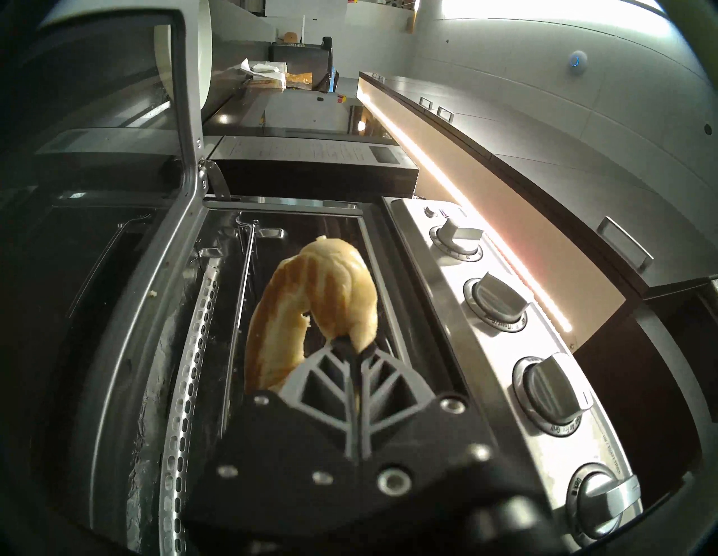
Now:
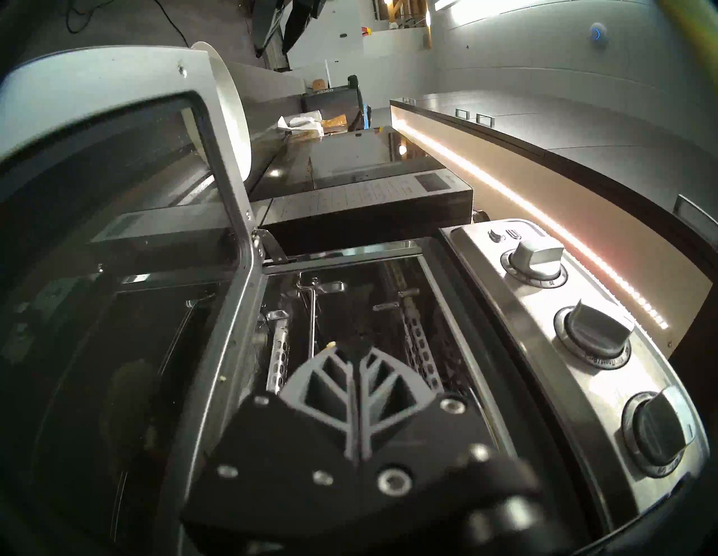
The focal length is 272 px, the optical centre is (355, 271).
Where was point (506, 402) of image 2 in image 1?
[413, 347]
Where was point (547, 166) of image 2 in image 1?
[489, 167]
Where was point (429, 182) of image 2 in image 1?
[381, 154]
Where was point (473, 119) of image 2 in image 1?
[434, 110]
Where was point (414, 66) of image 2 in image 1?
[392, 46]
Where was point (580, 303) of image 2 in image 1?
[487, 274]
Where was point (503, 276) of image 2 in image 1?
[429, 246]
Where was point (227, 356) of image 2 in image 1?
[159, 274]
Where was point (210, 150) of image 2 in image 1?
[177, 73]
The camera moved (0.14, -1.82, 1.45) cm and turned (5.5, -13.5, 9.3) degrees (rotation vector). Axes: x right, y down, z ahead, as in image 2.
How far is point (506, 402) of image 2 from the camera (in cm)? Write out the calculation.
Match in image 1: (413, 347)
Lens distortion: too large to triangulate
Depth ≈ 14.1 cm
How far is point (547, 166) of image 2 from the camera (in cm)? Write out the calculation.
Match in image 1: (489, 167)
Lens distortion: too large to triangulate
Depth ≈ 55.7 cm
